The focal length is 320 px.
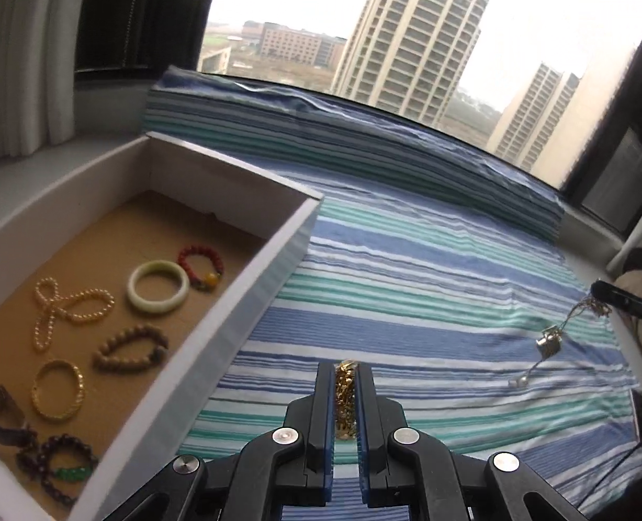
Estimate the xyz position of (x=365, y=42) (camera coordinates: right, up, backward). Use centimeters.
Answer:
(9.8, 53.7, -65.0)

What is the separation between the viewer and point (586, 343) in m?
0.520

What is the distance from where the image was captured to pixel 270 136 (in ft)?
2.016

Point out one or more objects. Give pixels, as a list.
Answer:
- white box (260,289)
- gold chain (345,405)
- pale green bangle (158,287)

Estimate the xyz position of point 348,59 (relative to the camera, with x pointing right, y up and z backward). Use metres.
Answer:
(0.059, 0.500, -0.685)

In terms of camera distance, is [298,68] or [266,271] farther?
[298,68]

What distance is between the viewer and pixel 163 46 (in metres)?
0.570

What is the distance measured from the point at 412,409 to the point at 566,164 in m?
0.990

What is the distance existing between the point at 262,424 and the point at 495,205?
0.741 m

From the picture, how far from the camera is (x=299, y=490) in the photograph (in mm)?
61

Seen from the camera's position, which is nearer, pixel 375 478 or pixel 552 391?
pixel 375 478

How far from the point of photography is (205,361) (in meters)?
0.231

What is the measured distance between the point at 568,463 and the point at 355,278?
433 millimetres

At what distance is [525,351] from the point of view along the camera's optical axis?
43.6cm

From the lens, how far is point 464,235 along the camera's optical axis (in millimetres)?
626

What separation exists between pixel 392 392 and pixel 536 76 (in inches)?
35.53

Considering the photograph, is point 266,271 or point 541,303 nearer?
point 266,271

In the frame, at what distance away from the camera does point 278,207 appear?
0.408m
